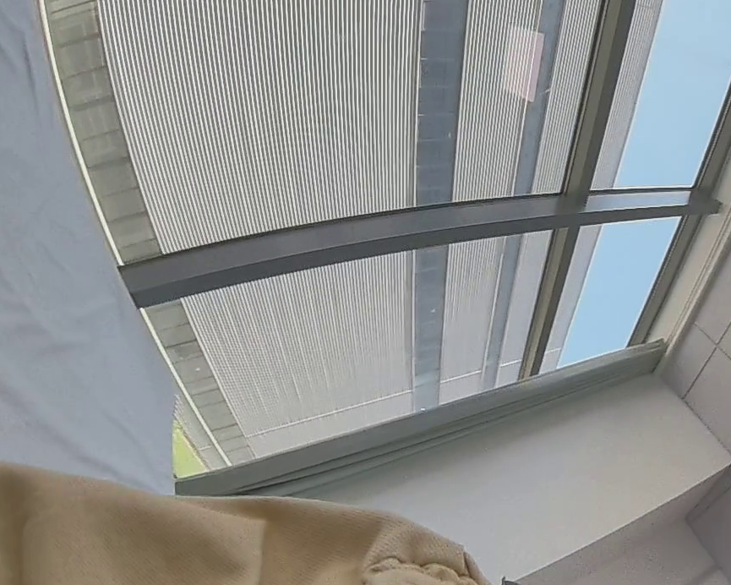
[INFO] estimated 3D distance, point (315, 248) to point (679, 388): 2341 mm
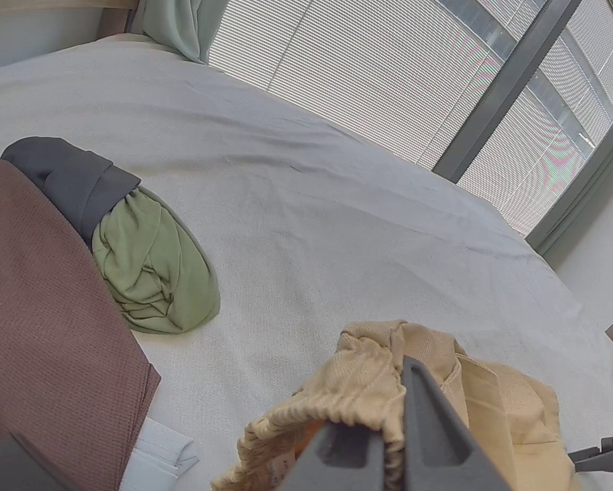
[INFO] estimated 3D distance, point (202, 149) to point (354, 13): 950 mm
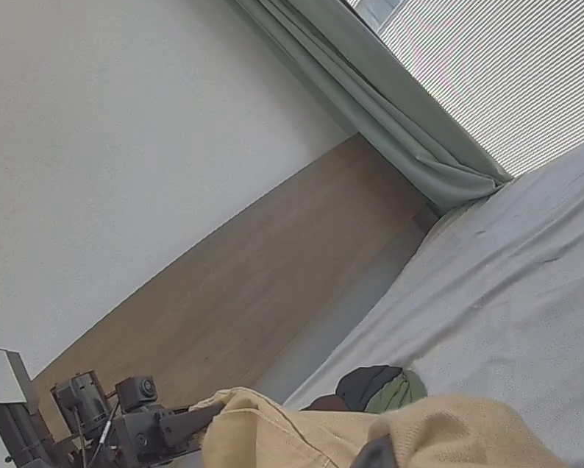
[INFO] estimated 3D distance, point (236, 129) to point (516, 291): 1099 mm
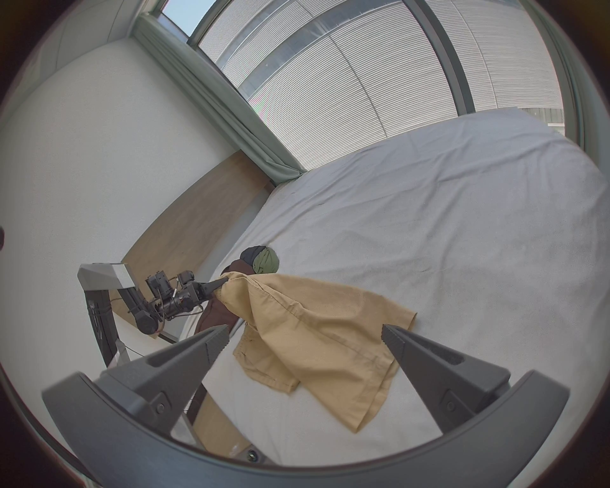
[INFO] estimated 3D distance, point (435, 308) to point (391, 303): 79 mm
